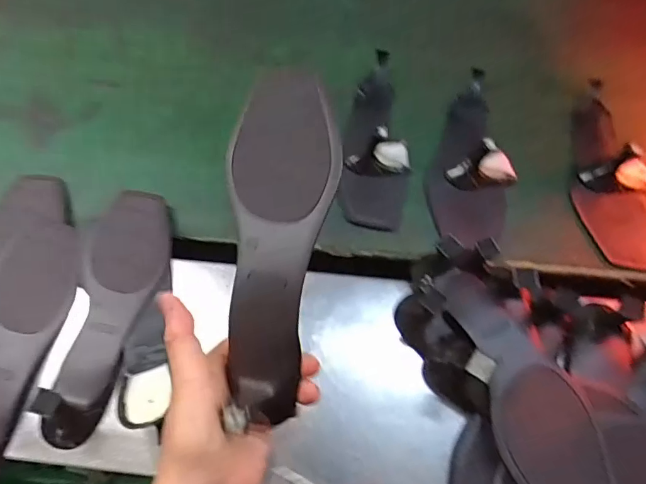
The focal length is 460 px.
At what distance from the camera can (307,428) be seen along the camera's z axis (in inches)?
15.67

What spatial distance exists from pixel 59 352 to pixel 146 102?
0.330 meters

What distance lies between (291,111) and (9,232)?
35.0 cm

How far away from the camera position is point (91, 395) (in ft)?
1.265

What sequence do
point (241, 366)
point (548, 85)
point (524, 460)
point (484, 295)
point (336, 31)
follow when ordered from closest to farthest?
point (241, 366) < point (524, 460) < point (484, 295) < point (548, 85) < point (336, 31)

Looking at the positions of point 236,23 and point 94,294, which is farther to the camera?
point 236,23

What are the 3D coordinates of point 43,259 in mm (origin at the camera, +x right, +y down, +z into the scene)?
(-285, 18, 455)

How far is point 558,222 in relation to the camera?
525 mm

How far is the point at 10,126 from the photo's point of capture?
0.555 metres

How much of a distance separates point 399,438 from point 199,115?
0.424 metres

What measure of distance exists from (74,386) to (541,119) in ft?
1.974

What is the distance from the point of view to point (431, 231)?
1.678 feet

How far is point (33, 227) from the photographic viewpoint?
0.477 meters

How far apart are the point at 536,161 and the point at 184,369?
47.2 cm

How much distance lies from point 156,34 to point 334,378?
0.540 meters

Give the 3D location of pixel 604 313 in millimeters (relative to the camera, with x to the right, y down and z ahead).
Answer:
(250, 64, 428)

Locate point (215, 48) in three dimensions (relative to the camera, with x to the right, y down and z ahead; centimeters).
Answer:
(-14.9, -26.6, 62.9)

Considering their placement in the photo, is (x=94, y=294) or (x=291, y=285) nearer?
(x=291, y=285)

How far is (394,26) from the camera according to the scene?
690mm

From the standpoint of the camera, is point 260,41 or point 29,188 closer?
point 29,188

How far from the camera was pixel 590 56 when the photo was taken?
0.686 metres

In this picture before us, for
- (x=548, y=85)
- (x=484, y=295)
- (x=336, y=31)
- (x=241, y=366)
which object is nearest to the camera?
(x=241, y=366)

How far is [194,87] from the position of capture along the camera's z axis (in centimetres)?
58.8
